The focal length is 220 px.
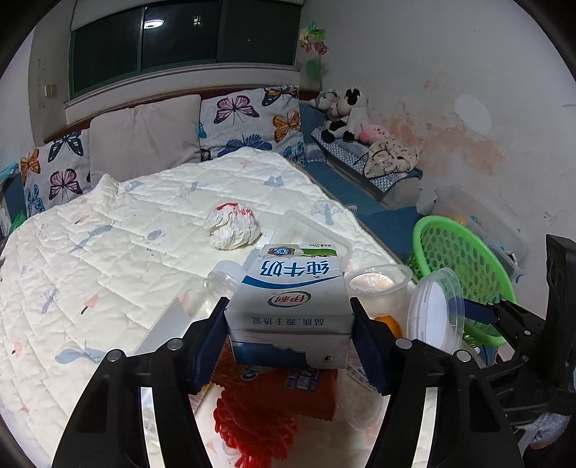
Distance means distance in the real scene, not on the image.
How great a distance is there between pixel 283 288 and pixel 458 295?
17.9cm

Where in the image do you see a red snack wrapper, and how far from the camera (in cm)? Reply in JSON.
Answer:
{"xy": [273, 392], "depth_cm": 10.2}

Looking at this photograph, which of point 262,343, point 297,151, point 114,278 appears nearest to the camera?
point 262,343

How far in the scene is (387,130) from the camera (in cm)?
103.2

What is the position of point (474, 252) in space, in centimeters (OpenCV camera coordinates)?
(40.0, 1.5, 34.9)

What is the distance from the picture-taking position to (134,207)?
310mm

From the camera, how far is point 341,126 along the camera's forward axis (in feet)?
3.633

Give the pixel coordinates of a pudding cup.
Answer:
(374, 284)

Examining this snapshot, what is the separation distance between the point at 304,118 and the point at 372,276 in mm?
1206

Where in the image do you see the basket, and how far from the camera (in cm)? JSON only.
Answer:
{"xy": [464, 259], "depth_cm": 37.1}

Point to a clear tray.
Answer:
(309, 230)

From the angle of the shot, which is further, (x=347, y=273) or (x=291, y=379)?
(x=347, y=273)

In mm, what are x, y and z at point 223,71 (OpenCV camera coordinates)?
(-510, -1374, 1308)

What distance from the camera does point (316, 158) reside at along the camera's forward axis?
50.79 inches

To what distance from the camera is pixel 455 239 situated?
1.215 ft

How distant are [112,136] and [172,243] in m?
0.920

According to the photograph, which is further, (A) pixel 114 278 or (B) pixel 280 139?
(B) pixel 280 139

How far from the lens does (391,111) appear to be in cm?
95.8

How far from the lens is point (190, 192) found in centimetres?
35.2

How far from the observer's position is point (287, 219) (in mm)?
315

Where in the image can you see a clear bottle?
(223,281)

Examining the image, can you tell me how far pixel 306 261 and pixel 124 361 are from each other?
0.118m
